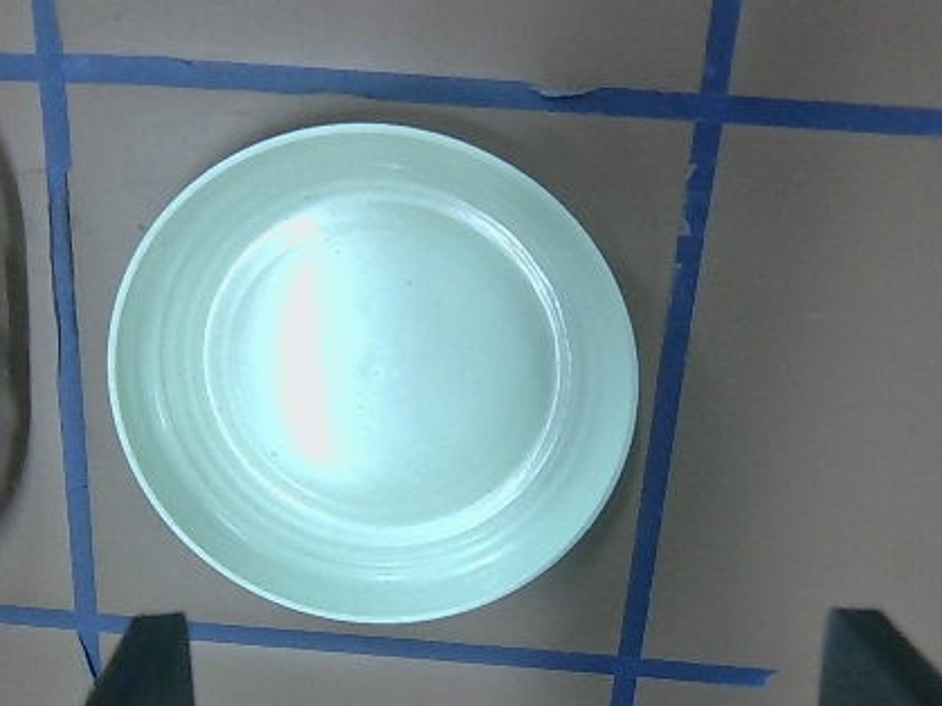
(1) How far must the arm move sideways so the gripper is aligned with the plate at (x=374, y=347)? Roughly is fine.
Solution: Left by 4 centimeters
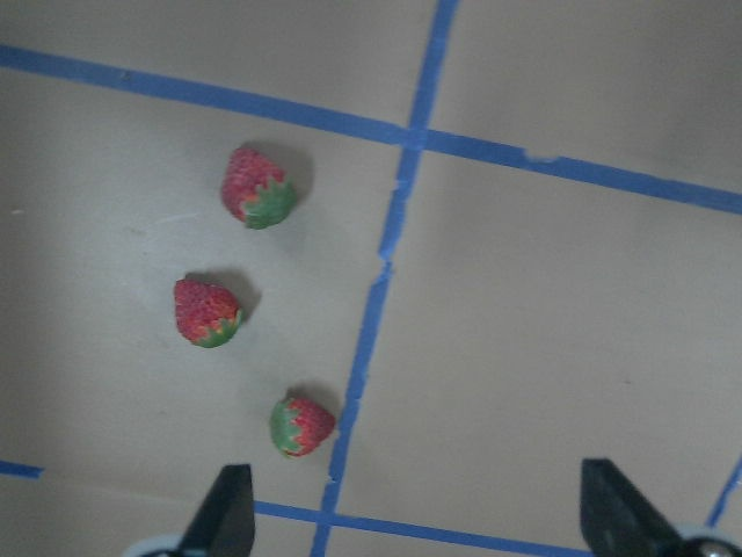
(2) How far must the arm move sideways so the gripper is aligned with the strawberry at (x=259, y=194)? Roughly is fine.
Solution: Left by 6 centimeters
